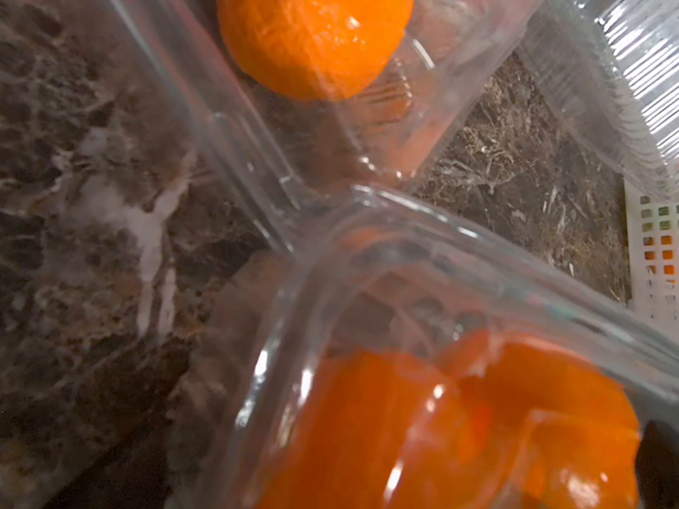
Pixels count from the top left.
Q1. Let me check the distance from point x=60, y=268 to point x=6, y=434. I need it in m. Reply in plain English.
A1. It's about 0.03 m.

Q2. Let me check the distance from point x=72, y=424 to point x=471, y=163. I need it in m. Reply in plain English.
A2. It's about 0.18 m.

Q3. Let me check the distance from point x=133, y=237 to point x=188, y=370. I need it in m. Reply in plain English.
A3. It's about 0.04 m.

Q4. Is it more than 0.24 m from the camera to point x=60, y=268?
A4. No.

